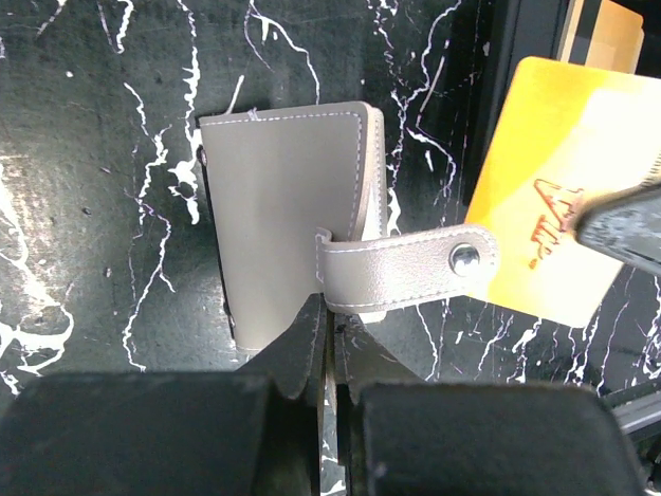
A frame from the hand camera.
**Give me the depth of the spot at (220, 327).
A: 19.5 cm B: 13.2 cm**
A

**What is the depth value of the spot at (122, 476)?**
2.9 cm

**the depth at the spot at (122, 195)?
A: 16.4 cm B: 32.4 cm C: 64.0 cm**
A

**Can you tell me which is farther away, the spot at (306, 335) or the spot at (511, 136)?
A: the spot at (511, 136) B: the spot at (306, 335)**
A

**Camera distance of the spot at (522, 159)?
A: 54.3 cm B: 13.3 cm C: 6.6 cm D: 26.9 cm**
B

